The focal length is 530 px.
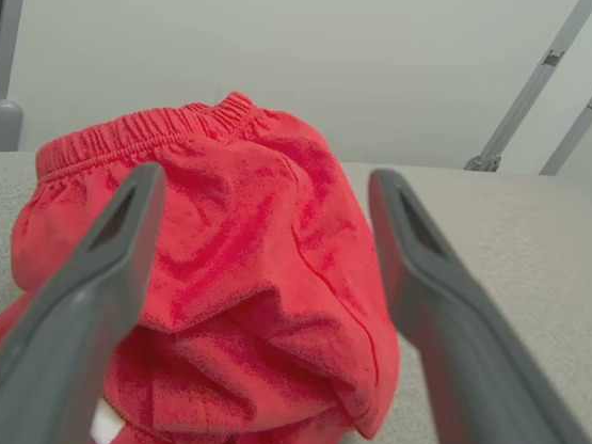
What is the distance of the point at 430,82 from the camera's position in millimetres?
1014

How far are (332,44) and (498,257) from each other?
0.481 metres

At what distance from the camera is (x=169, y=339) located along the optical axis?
18.4 centimetres

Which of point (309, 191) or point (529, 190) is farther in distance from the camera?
point (529, 190)

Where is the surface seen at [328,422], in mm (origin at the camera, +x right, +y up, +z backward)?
(12, -81, -225)

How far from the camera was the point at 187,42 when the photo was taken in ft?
2.272

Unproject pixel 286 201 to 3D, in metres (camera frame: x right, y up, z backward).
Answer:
(-0.004, 0.008, -0.201)

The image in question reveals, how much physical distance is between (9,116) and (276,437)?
595 millimetres

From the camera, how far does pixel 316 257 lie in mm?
210

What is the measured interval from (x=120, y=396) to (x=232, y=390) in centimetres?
4.0

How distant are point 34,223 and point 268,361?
4.05 inches

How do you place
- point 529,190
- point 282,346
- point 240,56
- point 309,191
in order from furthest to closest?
point 240,56, point 529,190, point 309,191, point 282,346

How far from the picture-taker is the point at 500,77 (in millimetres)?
1122

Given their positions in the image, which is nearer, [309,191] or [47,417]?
[47,417]

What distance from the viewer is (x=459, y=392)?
69 millimetres

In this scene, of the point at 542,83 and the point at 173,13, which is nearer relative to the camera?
the point at 173,13

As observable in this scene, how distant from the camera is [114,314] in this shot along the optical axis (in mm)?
82

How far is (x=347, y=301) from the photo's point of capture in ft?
0.681

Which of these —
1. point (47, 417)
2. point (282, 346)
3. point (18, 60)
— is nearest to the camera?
point (47, 417)

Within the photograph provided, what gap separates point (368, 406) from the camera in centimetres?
20.8

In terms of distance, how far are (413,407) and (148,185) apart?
254 mm

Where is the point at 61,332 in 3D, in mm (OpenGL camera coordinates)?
(-32, -15, -71)

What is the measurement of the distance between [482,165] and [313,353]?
1.238 metres
